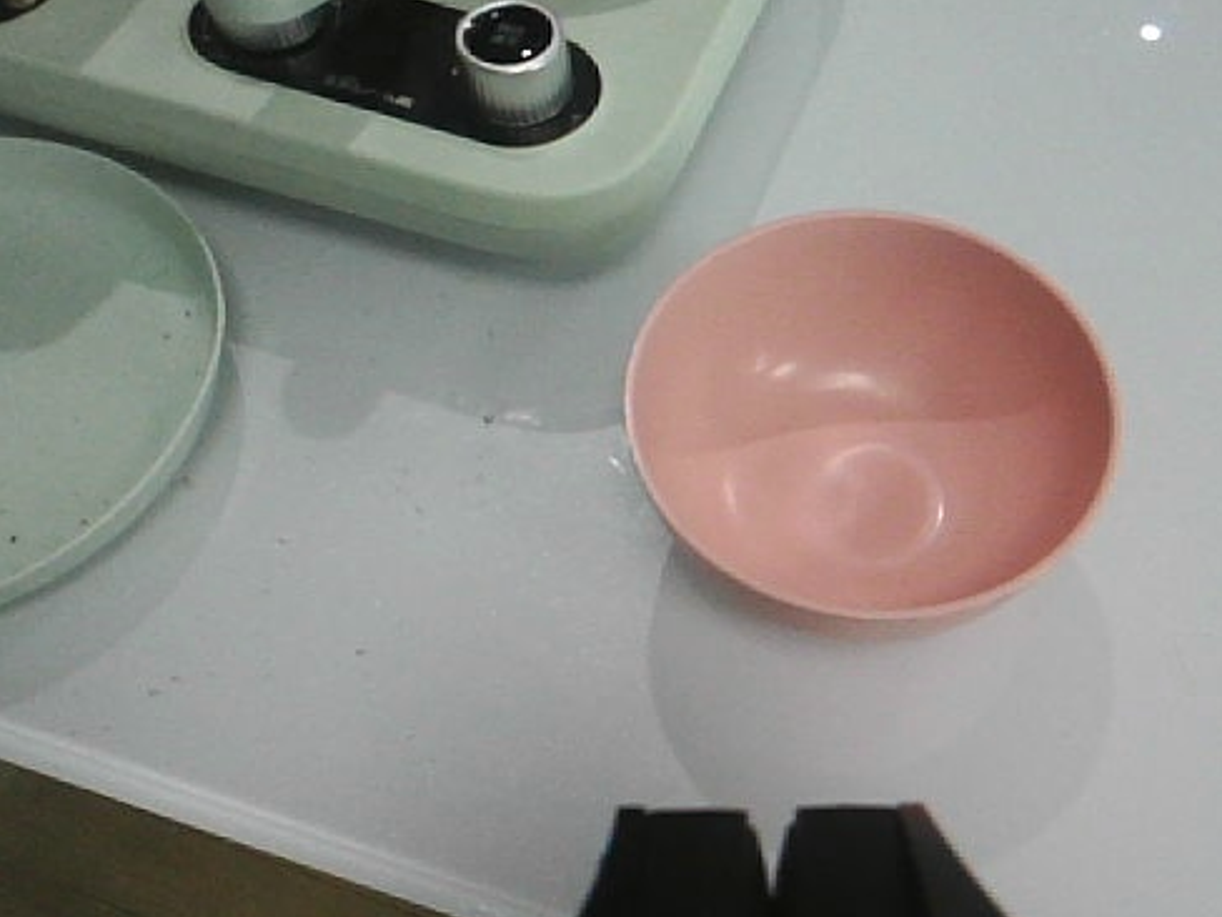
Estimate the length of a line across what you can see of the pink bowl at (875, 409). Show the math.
True size ≈ 13.6 cm
Opposite edges: (627, 415), (1115, 415)
Apparent size = 1115 - 627 = 488 px
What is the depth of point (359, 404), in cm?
39.8
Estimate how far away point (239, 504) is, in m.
0.379
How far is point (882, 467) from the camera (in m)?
0.381
